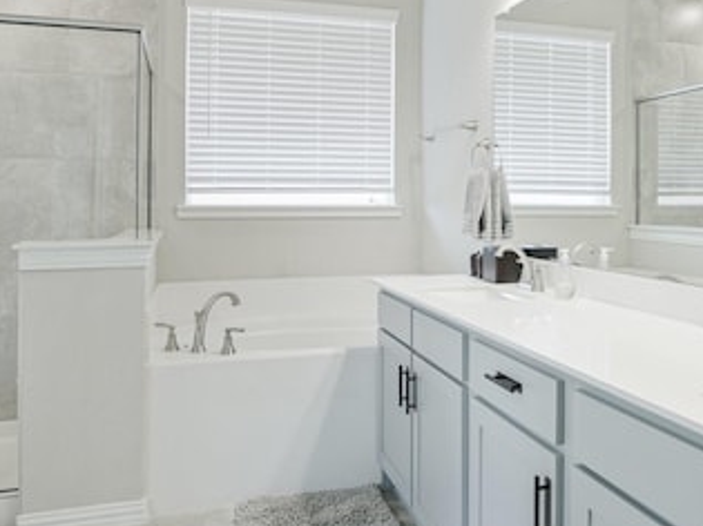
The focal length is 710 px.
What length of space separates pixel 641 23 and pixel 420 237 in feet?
7.01

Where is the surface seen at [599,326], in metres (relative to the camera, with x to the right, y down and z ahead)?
(0.68, 0.17, 1.89)

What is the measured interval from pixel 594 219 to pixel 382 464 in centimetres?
136

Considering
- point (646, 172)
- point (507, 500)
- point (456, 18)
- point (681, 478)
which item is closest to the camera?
point (681, 478)

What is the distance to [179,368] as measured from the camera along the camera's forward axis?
2853mm

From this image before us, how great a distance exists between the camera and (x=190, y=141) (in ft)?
12.2

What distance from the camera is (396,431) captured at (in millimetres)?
2740

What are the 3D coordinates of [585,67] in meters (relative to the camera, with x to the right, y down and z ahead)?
(0.79, -0.66, 2.26)

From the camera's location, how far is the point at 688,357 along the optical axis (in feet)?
4.89

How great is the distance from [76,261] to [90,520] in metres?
0.94

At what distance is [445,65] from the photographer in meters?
3.48

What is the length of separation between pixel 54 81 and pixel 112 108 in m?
0.29

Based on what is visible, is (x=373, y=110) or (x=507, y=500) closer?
(x=507, y=500)

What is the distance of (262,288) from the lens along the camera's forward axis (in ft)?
12.5

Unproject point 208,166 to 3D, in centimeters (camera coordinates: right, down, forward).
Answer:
(-73, -51, 376)

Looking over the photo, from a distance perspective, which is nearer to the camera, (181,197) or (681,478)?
(681,478)

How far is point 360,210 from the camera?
3.93 metres

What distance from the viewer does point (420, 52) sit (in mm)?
3891

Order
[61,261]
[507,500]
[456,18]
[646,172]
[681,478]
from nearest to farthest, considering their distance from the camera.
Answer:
1. [681,478]
2. [507,500]
3. [646,172]
4. [61,261]
5. [456,18]

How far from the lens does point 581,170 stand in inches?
92.5

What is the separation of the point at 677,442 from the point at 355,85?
3.08m

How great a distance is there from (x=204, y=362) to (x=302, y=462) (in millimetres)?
577

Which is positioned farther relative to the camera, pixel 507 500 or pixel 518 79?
pixel 518 79
